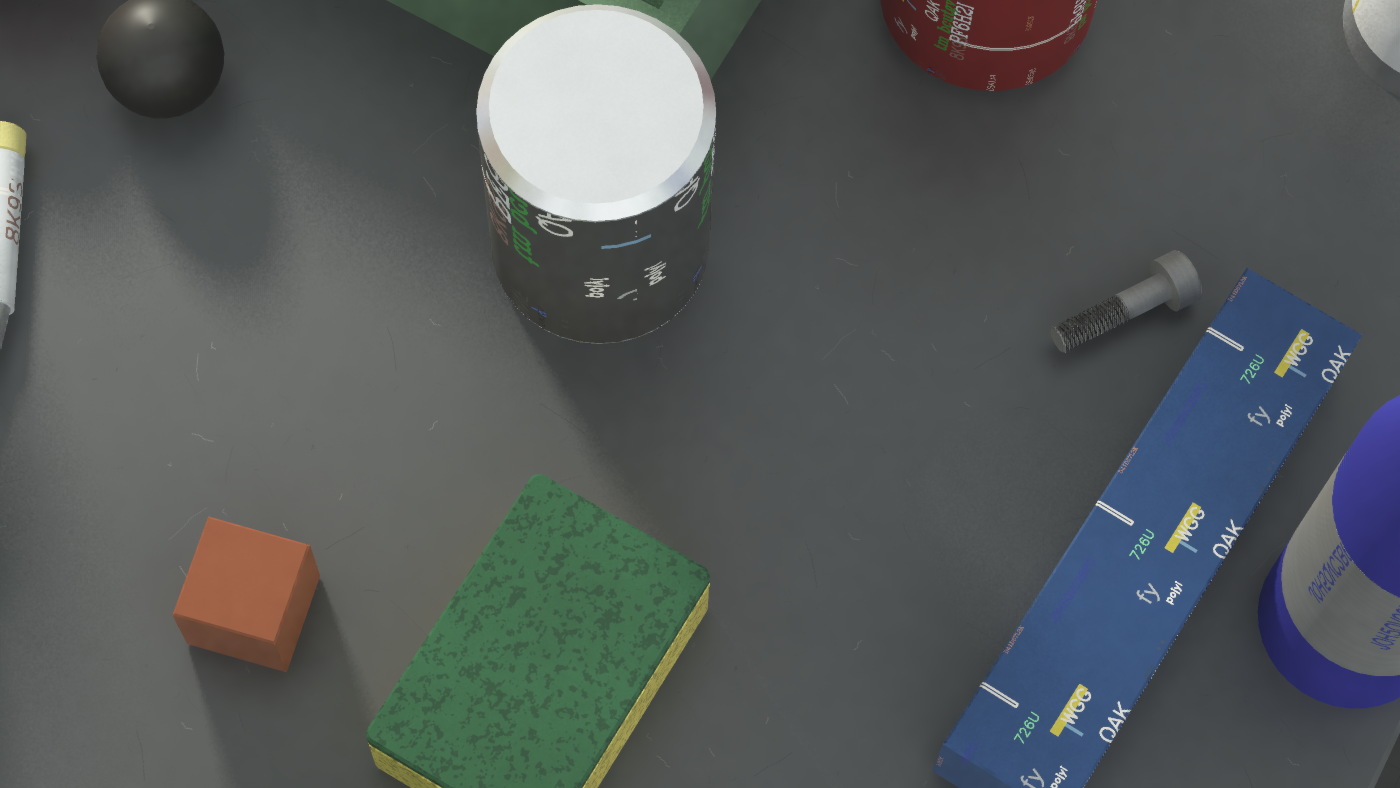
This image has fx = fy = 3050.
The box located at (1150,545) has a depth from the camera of 968 mm.
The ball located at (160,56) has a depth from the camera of 1018 mm.
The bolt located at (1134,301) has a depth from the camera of 1022 mm.
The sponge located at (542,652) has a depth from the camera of 952 mm.
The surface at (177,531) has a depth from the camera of 1002 mm.
